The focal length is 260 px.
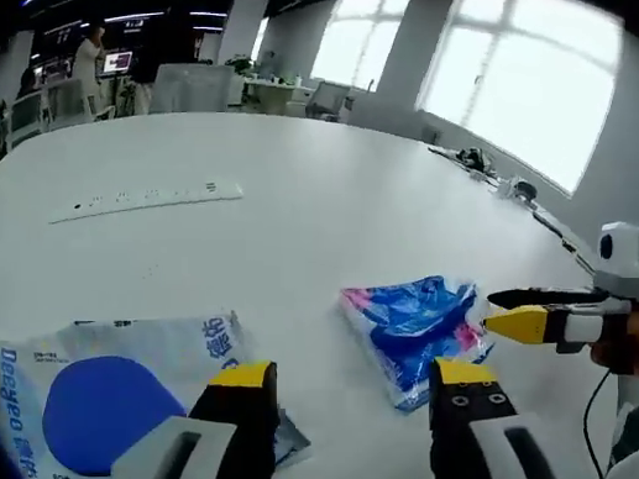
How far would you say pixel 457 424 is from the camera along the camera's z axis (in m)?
0.06

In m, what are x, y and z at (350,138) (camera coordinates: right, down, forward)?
(0.093, -0.325, 0.793)

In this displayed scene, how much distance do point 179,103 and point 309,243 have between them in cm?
134.3

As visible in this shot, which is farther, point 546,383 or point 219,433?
point 546,383

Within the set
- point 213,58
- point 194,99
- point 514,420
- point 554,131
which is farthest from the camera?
point 213,58

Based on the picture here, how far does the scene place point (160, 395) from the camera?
106 millimetres

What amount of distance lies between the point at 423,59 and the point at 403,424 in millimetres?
2963

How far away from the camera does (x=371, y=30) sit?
2.64 m

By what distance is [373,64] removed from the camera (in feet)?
9.07

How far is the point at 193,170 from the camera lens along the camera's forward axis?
0.36 meters

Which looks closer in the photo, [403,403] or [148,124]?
[403,403]

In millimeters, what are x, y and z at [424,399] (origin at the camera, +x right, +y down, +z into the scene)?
(71, 113, 147)

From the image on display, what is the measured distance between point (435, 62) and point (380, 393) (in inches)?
112.78

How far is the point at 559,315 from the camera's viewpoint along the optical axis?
0.11 metres

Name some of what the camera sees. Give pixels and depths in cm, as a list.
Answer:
- pack (418, 325): 17.7 cm

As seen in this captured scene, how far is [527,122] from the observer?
4.761 feet

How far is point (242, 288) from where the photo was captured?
0.21m

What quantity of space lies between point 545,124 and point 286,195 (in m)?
2.20
